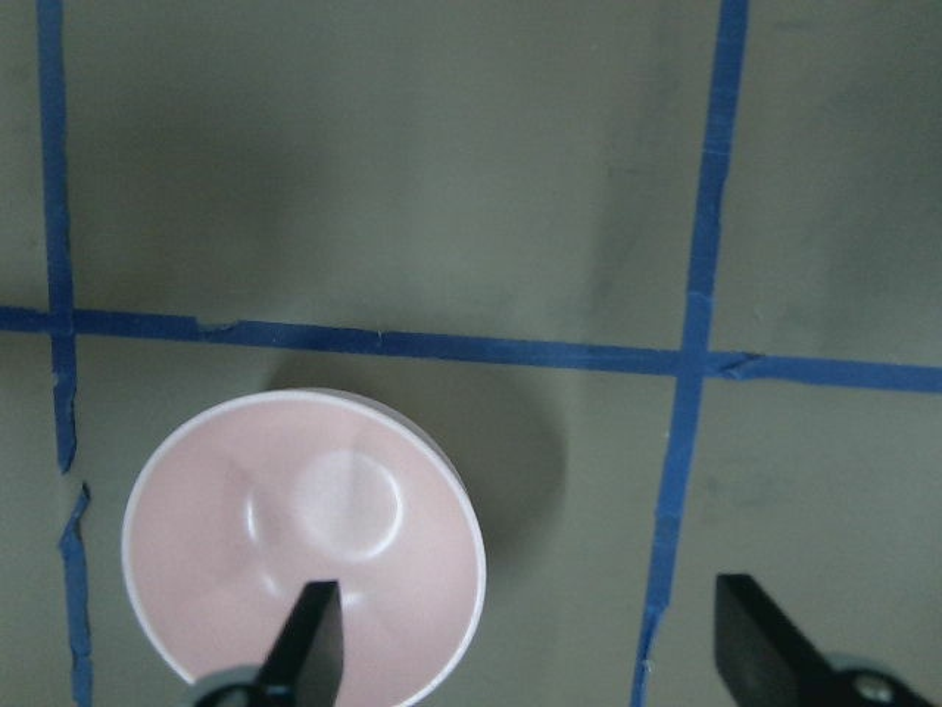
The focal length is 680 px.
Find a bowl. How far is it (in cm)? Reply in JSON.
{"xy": [283, 489], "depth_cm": 27.0}
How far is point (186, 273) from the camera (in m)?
0.26
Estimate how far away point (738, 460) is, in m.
0.26
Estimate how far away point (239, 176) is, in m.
0.25
